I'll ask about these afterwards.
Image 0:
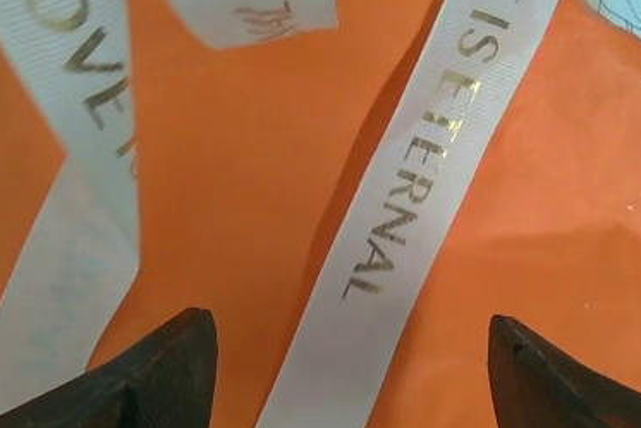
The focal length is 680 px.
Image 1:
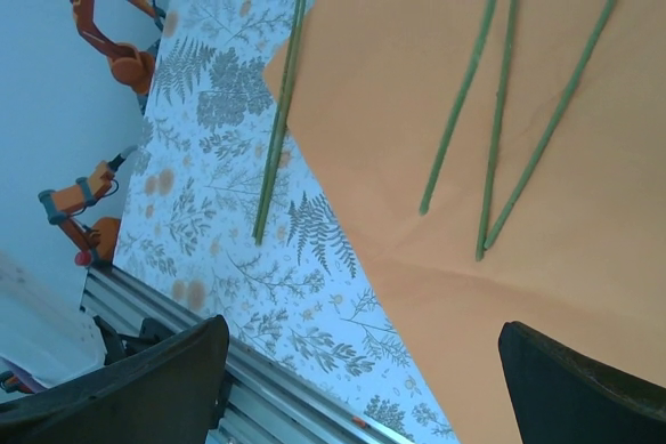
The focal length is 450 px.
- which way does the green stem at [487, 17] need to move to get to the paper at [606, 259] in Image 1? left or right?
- right
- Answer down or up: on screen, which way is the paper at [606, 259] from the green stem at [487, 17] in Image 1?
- down
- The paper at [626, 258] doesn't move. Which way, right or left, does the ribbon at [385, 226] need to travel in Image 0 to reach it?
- right
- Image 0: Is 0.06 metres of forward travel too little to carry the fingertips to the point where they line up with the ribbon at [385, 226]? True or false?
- false
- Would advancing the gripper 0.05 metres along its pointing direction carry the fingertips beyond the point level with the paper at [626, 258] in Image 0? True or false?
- true
